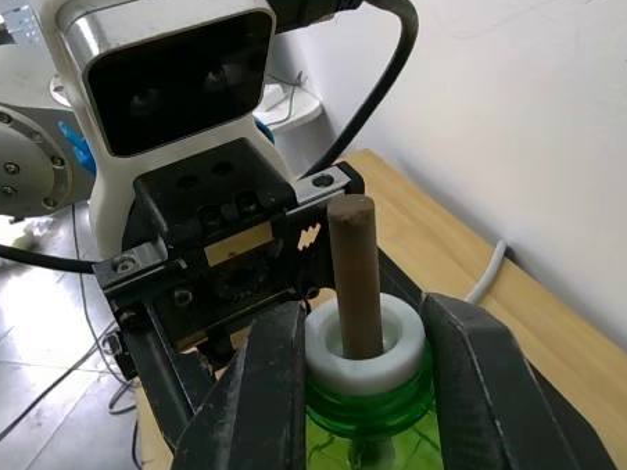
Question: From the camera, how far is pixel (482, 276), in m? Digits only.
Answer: 0.393

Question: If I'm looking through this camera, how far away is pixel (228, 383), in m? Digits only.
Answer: 0.073

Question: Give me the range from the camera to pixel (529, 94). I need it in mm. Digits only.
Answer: 337

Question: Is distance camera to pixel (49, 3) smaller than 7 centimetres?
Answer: no

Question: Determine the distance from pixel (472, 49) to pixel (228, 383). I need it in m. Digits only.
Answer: 0.360

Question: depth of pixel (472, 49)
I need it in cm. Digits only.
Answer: 37.7

